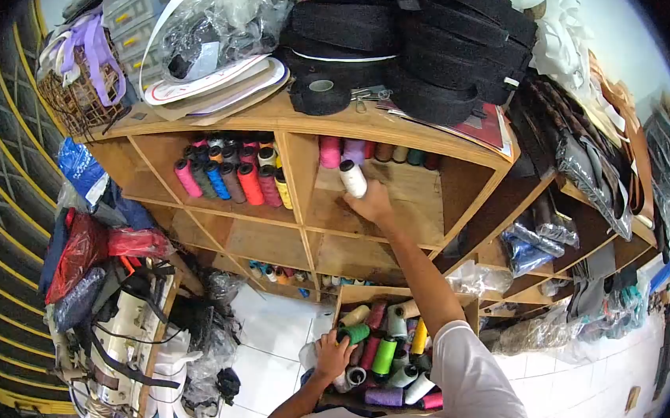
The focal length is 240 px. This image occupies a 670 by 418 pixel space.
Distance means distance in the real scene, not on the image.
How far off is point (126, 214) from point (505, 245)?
1242 mm

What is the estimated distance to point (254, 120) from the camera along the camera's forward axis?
0.30m

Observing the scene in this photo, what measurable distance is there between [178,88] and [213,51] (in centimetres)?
7.2

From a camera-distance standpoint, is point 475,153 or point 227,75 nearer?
point 227,75

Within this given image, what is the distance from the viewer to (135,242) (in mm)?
692

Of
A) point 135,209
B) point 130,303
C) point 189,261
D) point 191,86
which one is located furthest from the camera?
point 189,261

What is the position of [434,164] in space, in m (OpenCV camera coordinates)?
(0.268, -0.123, 0.610)

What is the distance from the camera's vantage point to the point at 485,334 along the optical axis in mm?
1185

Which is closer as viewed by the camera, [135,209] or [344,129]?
[344,129]

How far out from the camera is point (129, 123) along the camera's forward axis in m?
0.34

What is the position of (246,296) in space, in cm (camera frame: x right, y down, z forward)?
(-58.9, 57.6, 146.2)

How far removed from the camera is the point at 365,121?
0.29m

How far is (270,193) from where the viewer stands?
1.727 ft

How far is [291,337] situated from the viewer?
1.32 m

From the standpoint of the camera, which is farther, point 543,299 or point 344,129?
point 543,299

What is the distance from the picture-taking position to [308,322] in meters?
1.38

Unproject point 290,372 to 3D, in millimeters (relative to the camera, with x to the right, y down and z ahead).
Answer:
(-264, 983, 1209)

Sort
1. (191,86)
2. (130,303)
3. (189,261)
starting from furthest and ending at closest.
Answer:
1. (189,261)
2. (130,303)
3. (191,86)

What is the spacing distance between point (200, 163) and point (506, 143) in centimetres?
59.6

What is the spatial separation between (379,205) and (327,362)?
0.41 meters

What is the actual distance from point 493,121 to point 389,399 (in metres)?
0.68

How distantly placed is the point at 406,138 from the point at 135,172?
886mm

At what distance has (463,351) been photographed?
0.25 m
